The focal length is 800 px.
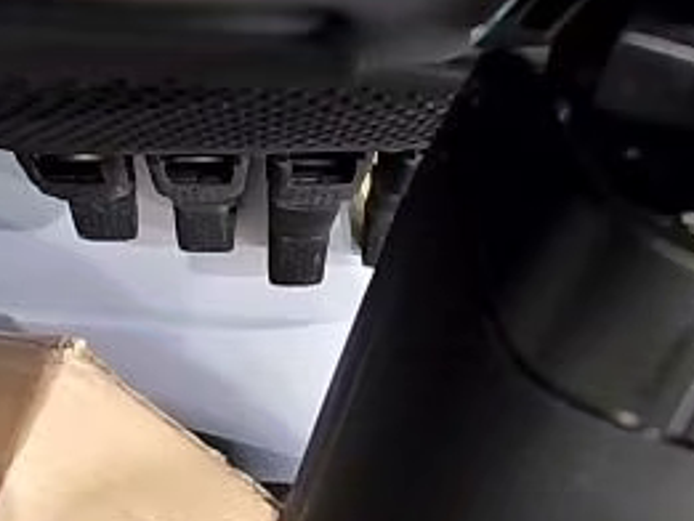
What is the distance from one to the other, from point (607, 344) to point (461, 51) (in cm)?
2.4

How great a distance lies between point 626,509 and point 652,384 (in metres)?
0.013

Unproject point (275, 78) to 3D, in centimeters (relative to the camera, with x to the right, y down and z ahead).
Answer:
(-0.5, -1.3, 5.9)

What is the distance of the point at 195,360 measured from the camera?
0.752ft

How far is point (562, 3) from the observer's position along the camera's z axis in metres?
0.059

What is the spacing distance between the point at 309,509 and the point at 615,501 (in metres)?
0.031

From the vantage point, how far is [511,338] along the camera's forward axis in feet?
0.208

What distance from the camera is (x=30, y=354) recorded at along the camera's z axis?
203 millimetres

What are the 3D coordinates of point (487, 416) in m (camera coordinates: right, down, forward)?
(0.011, 0.013, 0.066)

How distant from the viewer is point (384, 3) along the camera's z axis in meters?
0.051

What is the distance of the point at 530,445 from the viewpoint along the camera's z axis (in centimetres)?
6.6

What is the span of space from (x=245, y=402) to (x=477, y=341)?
0.194 m

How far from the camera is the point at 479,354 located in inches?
2.56

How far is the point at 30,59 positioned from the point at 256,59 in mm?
16

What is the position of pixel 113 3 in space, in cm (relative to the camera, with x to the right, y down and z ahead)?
(-1.5, -1.6, 4.9)

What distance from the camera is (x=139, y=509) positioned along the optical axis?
0.217 meters

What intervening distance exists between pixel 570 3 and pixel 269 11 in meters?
0.022

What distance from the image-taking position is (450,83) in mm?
72
